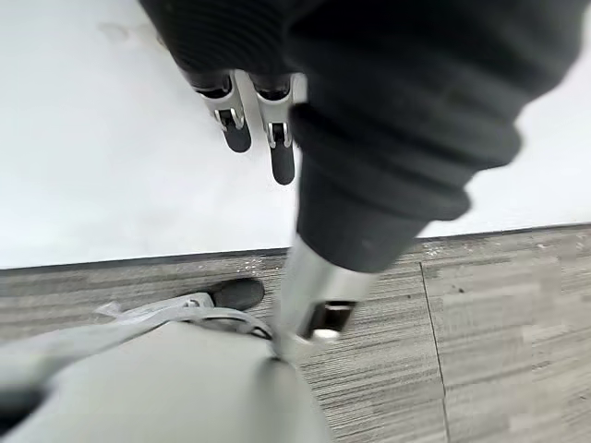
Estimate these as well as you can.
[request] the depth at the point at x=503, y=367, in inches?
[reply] roughly 27.6 in
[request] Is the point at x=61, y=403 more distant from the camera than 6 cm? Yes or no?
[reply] yes
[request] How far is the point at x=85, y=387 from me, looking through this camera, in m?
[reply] roughly 0.138 m
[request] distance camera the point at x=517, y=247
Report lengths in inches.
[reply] roughly 31.0 in
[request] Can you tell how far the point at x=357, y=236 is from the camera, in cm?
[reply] roughly 6.9 cm
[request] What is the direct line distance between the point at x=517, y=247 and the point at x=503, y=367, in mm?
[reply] roughly 316 mm
